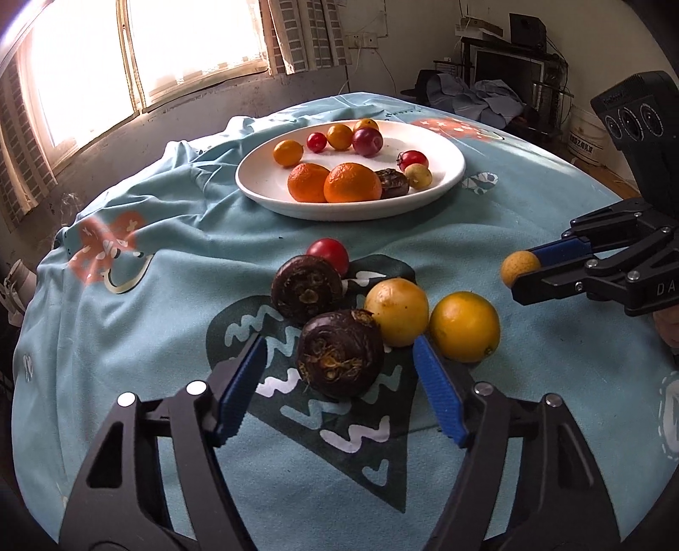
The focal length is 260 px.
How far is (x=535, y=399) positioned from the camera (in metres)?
0.103

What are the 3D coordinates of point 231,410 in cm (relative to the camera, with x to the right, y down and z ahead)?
(-3.4, 4.5, 6.8)

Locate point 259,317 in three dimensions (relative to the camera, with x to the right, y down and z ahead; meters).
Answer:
(-0.053, 0.032, 0.163)

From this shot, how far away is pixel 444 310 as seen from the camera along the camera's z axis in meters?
0.125

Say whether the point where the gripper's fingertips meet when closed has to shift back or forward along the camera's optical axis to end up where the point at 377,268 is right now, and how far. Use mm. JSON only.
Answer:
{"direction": "forward", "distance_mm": 49}

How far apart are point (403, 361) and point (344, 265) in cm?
7.2

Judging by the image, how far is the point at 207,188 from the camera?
0.977 feet

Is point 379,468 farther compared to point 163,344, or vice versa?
point 163,344

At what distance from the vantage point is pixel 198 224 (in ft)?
0.779

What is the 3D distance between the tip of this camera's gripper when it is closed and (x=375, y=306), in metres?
0.024

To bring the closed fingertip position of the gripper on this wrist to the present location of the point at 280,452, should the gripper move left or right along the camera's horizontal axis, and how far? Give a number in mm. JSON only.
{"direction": "left", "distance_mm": 30}

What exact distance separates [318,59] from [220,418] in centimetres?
108.3

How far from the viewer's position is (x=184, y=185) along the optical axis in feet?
0.986

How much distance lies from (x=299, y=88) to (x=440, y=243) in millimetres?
1113

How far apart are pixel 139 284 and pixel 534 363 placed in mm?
325

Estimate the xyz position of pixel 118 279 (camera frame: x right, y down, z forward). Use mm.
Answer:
(-233, 12, 202)

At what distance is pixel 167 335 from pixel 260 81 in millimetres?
1092

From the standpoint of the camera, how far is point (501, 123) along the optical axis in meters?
0.746

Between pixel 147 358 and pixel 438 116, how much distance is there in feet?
1.839

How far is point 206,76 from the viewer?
0.702 m

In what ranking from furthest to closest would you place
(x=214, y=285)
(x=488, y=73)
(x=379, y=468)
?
(x=488, y=73), (x=214, y=285), (x=379, y=468)

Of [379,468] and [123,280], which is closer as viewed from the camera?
[379,468]

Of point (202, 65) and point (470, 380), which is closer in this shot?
point (470, 380)

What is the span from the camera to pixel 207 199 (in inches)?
11.53

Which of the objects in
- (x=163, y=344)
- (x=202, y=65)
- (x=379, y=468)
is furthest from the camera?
(x=202, y=65)

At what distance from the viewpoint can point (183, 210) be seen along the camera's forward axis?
269 mm

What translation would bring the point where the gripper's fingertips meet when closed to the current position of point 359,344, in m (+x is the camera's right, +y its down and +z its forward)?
(0.009, -0.001, -0.016)
